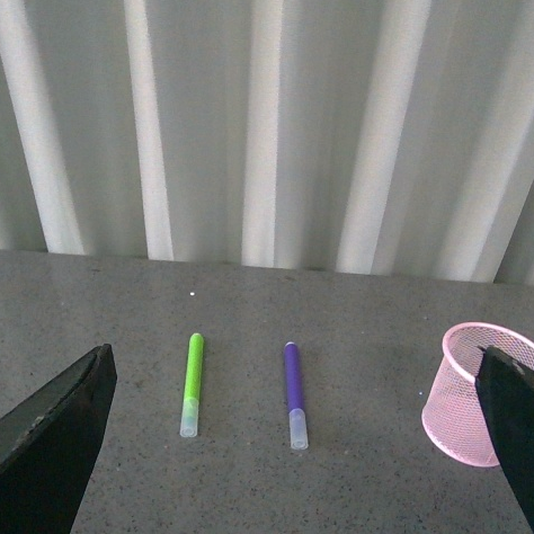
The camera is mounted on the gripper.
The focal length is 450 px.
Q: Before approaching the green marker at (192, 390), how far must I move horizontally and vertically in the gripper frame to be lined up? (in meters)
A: 0.068 to the left and 0.261 down
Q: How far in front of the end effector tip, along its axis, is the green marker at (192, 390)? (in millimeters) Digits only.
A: 253
